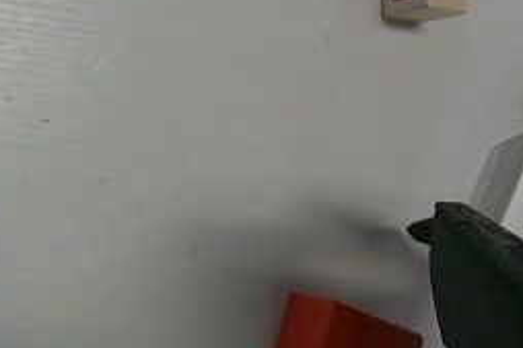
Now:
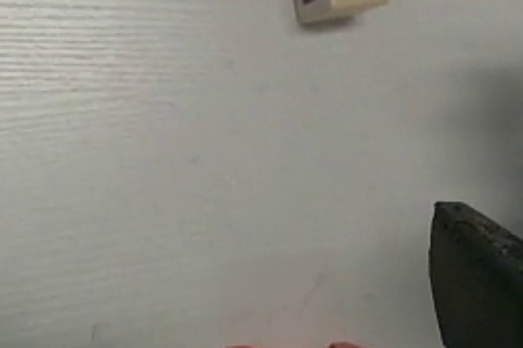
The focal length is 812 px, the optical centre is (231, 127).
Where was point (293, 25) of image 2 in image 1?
[378, 17]
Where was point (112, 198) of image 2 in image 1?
[223, 130]
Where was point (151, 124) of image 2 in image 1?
[262, 72]
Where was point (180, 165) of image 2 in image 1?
[279, 115]
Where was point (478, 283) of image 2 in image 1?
on the gripper
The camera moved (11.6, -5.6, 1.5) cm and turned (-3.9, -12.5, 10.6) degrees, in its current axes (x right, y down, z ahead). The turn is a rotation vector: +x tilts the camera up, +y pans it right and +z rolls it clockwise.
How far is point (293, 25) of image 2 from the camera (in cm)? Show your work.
Same point in image 1: (378, 17)
Lens distortion: small
Corrected for the turn = (378, 17) rotated by (3.9, 12.5, -10.6) degrees = (543, -93)
Disparity in x = 543 - 293 = 250 px
Pixels from centre = 543 - 231 = 312 px
Depth = (focal length · move right - pixels from centre · move ahead) / disparity = (812 · 11.6 - 312 · 1.5) / 250 = (9419.2 - 468) / 250 = 8951.2 / 250 = 35.8 cm
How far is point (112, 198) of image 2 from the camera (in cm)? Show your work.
Same point in image 1: (223, 130)
Lens distortion: small
Corrected for the turn = (223, 130) rotated by (3.9, 12.5, -10.6) degrees = (397, 59)
Disparity in x = 397 - 112 = 285 px
Pixels from centre = 397 - 231 = 166 px
Depth = (focal length · move right - pixels from centre · move ahead) / disparity = (812 · 11.6 - 166 · 1.5) / 285 = (9419.2 - 249) / 285 = 9170.2 / 285 = 32.2 cm
